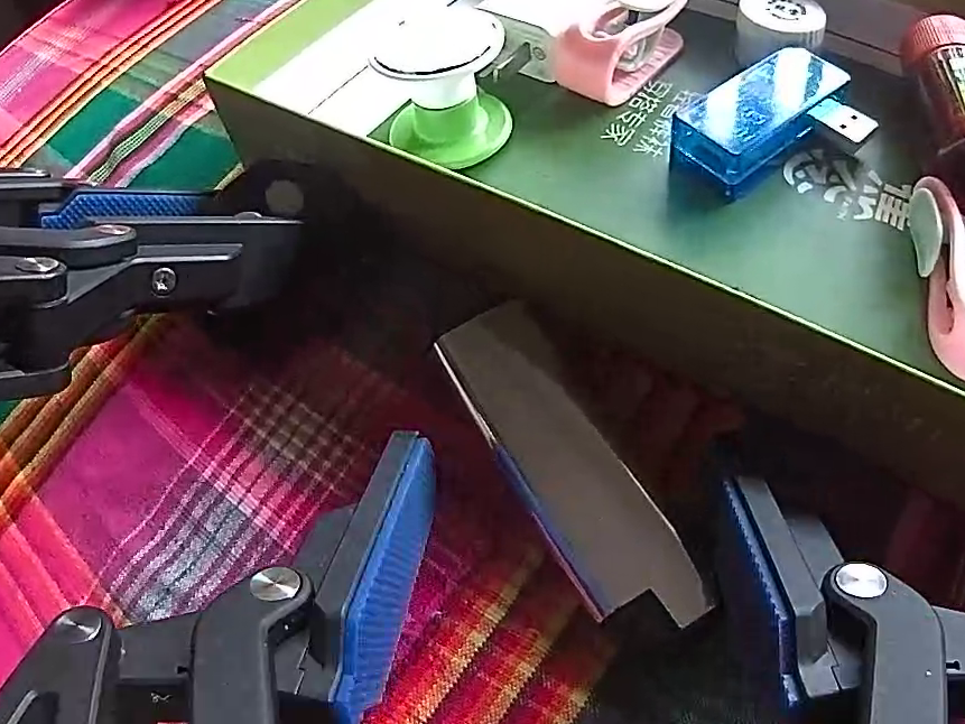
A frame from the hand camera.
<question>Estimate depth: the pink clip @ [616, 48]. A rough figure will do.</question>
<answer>Approximately 17 cm.</answer>
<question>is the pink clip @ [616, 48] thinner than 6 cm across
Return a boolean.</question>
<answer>True</answer>
